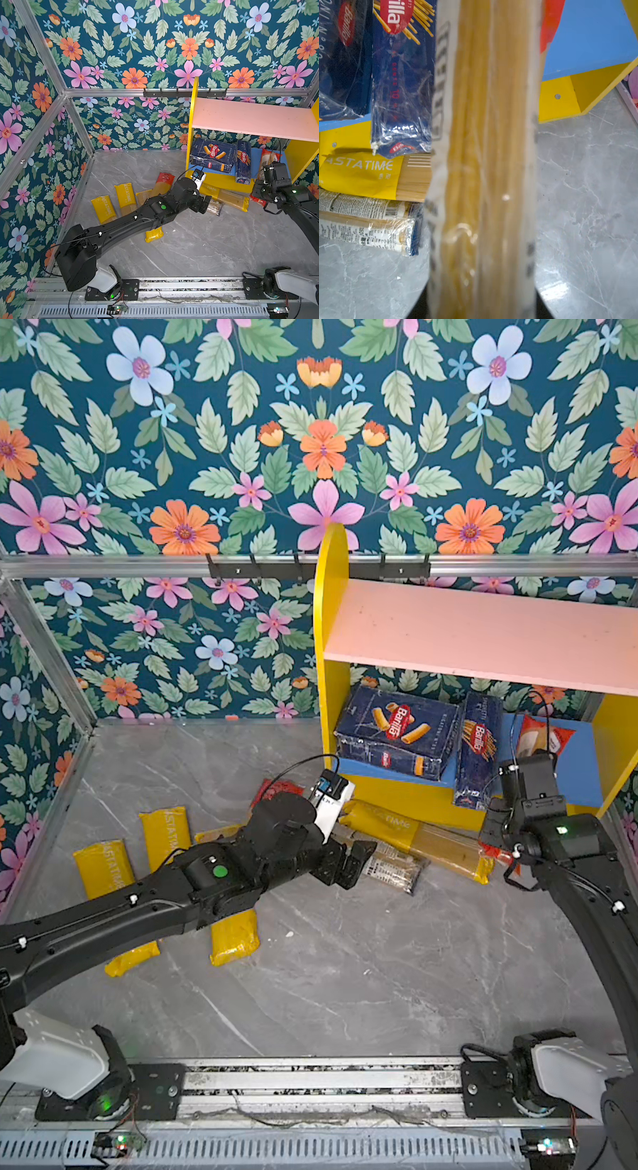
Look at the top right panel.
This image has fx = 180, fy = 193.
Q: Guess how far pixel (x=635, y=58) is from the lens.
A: 17.8cm
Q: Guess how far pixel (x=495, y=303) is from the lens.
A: 5.2cm
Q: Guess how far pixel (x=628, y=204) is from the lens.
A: 28.0cm
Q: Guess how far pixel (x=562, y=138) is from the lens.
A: 30.9cm
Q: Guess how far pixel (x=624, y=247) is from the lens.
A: 27.1cm
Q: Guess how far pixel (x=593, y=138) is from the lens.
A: 30.3cm
